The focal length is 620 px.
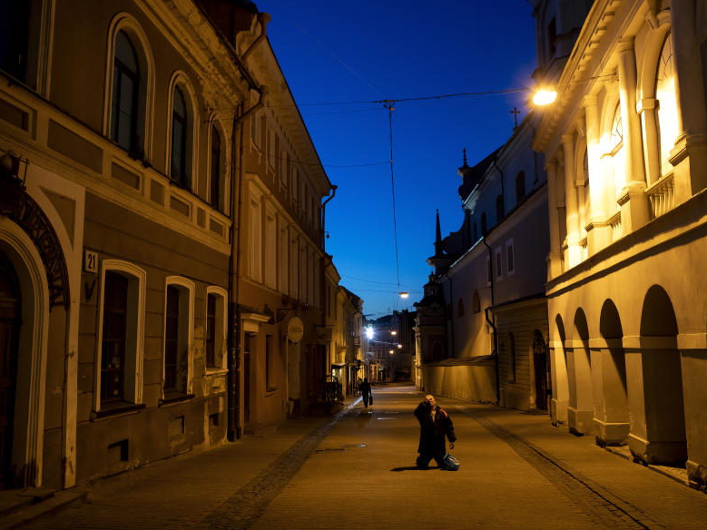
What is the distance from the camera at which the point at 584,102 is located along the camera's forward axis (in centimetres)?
1522

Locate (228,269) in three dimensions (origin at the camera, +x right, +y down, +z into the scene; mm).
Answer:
(-3044, 124, 15182)

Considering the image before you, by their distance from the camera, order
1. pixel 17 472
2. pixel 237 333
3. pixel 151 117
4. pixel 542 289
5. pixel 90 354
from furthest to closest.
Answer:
1. pixel 542 289
2. pixel 237 333
3. pixel 151 117
4. pixel 90 354
5. pixel 17 472

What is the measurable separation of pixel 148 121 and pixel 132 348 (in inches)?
157

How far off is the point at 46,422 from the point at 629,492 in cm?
803

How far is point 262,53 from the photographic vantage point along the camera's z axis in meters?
17.9

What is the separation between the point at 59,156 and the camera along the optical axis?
8222 mm

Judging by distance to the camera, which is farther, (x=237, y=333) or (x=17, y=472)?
(x=237, y=333)

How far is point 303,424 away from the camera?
20218mm

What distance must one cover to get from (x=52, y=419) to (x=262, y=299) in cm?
1062

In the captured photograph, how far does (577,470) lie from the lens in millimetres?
10777

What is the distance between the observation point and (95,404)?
9.04m

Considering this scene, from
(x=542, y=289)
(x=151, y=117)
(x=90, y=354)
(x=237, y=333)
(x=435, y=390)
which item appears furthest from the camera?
(x=435, y=390)

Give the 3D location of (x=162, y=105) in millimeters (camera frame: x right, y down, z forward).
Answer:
(-3589, -2985, 11749)

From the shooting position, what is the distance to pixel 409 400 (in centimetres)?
3739

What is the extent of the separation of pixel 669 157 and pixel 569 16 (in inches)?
566

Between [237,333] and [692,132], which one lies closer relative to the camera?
[692,132]

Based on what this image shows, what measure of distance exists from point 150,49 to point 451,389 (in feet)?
112

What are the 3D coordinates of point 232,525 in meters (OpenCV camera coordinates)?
(-1.40, 3.02, 7.21)

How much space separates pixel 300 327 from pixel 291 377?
3738 mm

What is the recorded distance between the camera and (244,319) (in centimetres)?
1591

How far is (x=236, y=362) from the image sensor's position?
49.2 feet
